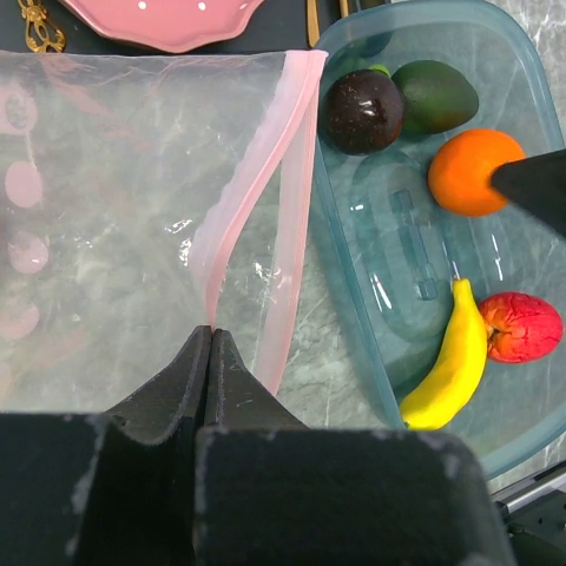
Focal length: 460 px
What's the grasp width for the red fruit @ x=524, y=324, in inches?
2.5 inches.
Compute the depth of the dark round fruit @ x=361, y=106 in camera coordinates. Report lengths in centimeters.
34.5 centimeters.
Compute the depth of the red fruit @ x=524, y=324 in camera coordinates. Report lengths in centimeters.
40.1 centimeters.
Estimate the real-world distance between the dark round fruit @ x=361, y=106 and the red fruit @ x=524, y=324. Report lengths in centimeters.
23.9 centimeters.
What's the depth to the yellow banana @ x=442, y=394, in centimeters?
37.3 centimeters.
